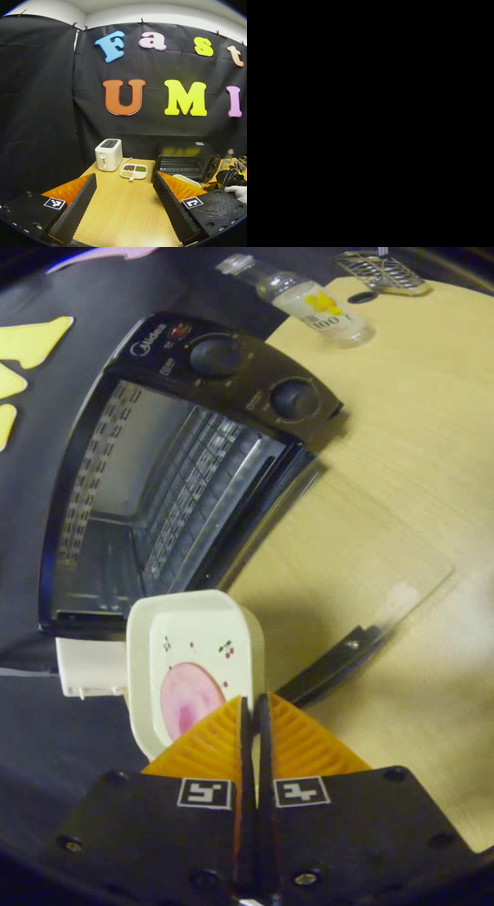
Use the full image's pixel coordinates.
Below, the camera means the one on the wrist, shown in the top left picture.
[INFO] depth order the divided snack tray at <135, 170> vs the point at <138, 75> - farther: the point at <138, 75>
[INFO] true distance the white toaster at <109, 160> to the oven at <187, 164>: 44.1 cm
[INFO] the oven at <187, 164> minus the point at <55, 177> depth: -10.1 cm
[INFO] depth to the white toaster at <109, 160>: 61.2 cm
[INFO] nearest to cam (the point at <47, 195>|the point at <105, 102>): the point at <47, 195>
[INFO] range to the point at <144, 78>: 79.9 cm
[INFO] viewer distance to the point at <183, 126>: 76.6 cm
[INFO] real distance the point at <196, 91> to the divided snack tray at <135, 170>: 74.2 cm
